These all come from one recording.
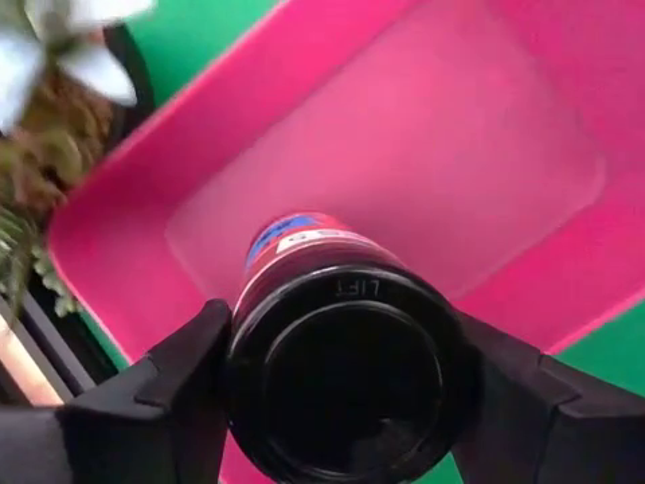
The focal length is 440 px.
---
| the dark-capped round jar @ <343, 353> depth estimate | 0.073 meters |
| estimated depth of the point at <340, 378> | 0.073 meters |
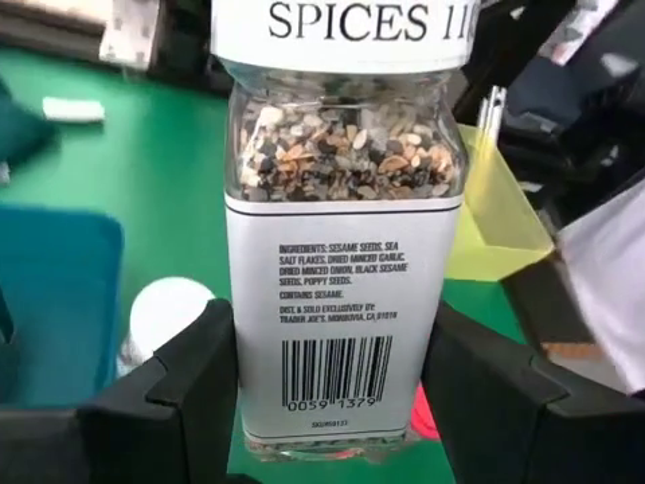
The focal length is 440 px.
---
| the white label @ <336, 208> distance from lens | 0.072 meters |
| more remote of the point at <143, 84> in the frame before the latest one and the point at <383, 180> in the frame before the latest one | The point at <383, 180> in the frame before the latest one |
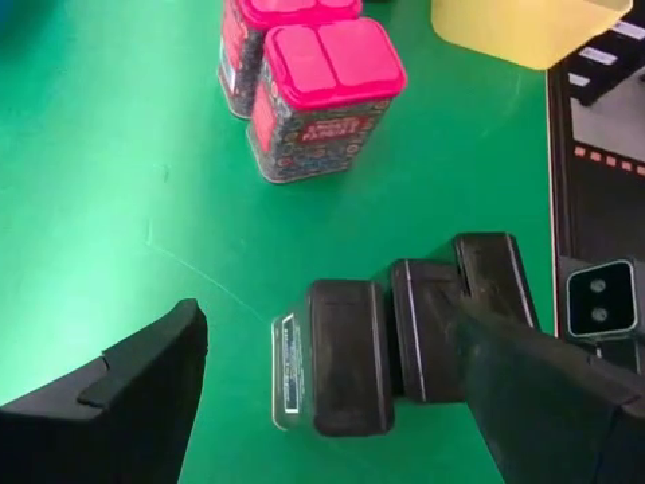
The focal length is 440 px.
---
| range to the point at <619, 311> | 0.260 meters |
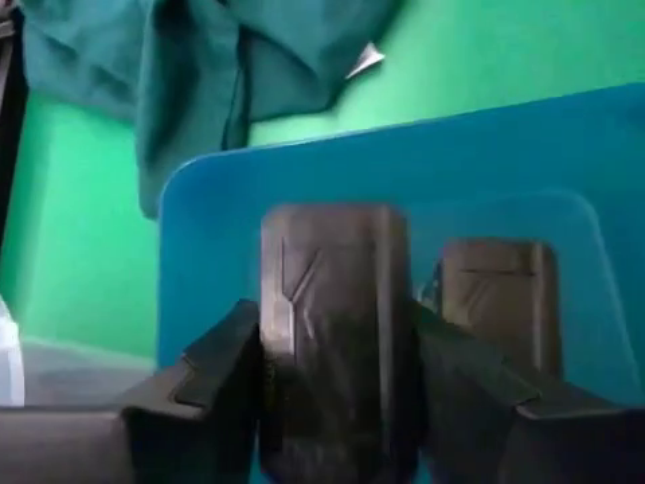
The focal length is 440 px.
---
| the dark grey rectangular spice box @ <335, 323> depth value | 0.087 meters |
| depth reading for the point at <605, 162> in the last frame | 0.182 meters |
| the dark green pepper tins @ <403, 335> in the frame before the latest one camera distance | 0.173 meters |
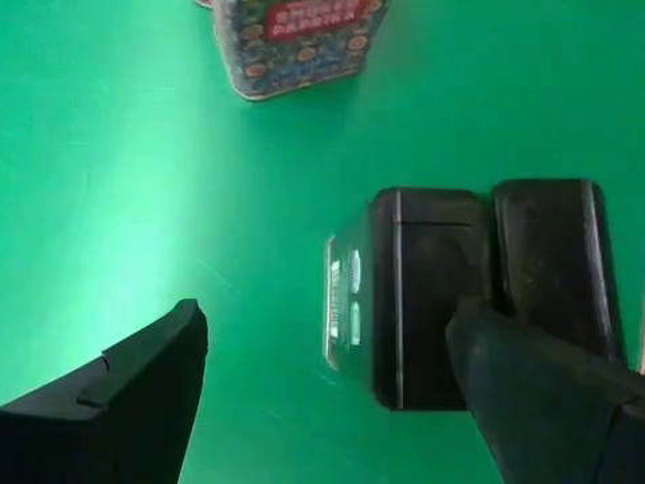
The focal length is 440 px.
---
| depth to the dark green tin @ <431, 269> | 0.115 meters |
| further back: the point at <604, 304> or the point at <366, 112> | The point at <366, 112> |
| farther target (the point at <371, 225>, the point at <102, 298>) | The point at <102, 298> |
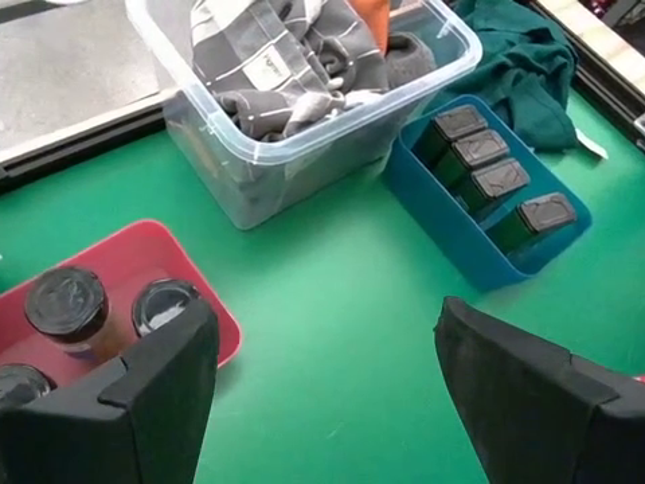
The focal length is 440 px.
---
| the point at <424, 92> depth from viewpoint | 0.349 meters |
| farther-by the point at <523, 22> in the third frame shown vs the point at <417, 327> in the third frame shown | 0.161 meters |
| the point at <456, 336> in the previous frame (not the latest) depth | 0.103 meters |
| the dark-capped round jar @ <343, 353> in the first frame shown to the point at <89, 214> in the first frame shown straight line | 0.111 meters |
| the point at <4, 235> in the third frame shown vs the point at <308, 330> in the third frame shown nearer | The point at <308, 330> in the third frame shown |
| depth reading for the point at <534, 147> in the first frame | 0.183 meters |
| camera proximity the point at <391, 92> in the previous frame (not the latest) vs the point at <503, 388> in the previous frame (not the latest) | The point at <503, 388> in the previous frame (not the latest) |
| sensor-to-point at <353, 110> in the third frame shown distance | 0.221 meters |
